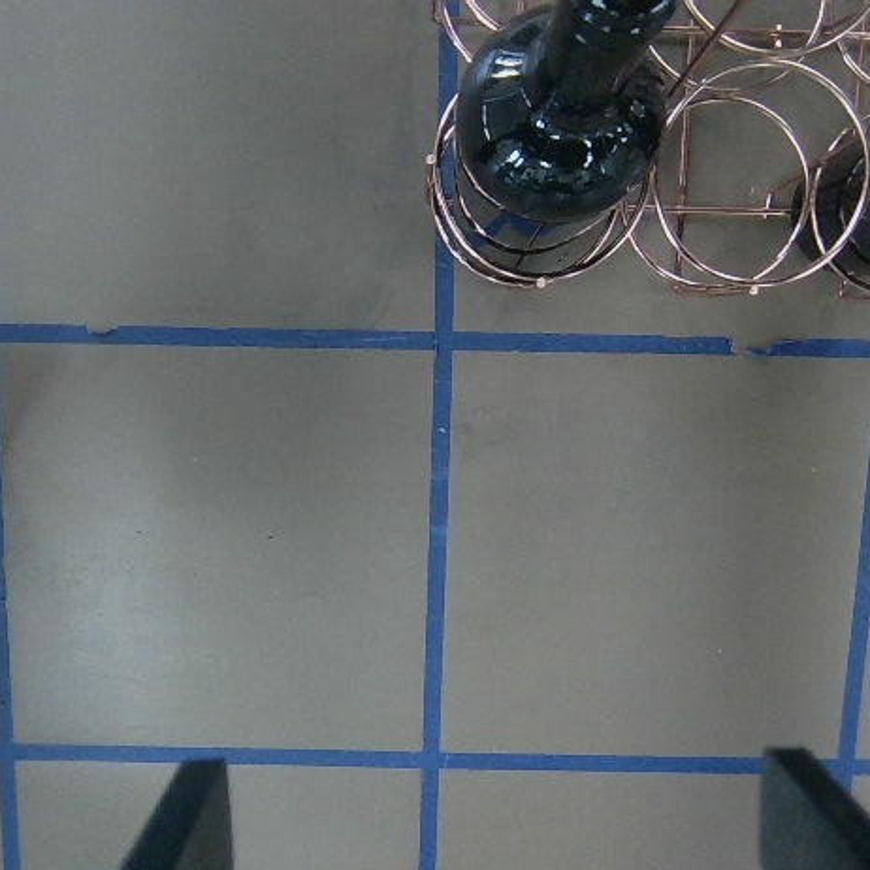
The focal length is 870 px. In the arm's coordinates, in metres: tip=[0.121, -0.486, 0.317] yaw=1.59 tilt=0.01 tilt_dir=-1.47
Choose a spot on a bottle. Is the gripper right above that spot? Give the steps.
Bottle: at (560, 95)
Where the gripper would land: (455, 504)
Error right in the picture ≈ 0.028 m
Error up in the picture ≈ 0.152 m
Picture right, in the arm's axes = (cos(yaw), sin(yaw)) = (cos(1.59), sin(1.59)) = (-0.019, 1.000)
Picture up, in the arm's axes = (-sin(yaw), cos(yaw)) = (-1.000, -0.019)
Move = error right * picture right + error up * picture up = 0.028 * (-0.019, 1.000) + 0.152 * (-1.000, -0.019) = (-0.153, 0.025) m
New position = tip + move = (0.121, -0.486) + (-0.153, 0.025) = (-0.032, -0.461) m
Distance to move = sqrt((-0.153)^2 + 0.025^2) = 0.155 m
Lined up (within 0.02 m)? 0.155 >= 0.02, so no
